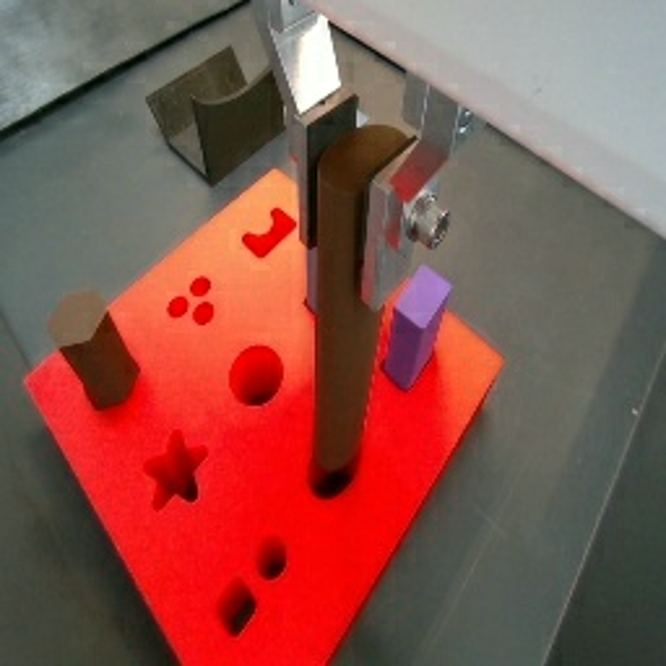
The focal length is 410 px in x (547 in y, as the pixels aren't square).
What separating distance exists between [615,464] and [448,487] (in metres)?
0.126

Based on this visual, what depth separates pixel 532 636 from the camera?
24.7 cm

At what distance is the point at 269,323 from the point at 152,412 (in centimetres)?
8.8

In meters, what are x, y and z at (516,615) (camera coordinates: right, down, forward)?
(0.119, 0.131, 0.252)

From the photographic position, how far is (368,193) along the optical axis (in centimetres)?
12.2

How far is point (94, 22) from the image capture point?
0.508 m

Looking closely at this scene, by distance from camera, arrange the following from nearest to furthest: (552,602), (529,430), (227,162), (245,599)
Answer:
(245,599) < (552,602) < (529,430) < (227,162)

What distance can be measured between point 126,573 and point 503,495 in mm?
248

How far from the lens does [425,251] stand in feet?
1.284

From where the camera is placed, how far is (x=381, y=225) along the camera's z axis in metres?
0.113

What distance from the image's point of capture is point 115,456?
24.4cm

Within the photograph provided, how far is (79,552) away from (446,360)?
0.247 metres

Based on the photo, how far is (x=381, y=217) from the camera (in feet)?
0.368

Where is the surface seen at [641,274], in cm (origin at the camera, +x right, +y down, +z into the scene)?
(29.8, -4.4, 38.0)

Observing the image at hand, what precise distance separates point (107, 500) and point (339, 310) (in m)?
0.172

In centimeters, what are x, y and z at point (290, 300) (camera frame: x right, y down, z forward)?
(-2.6, -1.9, 29.8)

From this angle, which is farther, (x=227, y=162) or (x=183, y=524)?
(x=227, y=162)

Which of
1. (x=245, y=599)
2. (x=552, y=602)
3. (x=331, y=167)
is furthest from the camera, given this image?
(x=552, y=602)

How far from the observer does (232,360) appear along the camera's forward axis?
0.902 ft

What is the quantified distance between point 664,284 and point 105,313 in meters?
0.463

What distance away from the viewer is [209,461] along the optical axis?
243 mm

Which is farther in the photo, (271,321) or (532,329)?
(532,329)
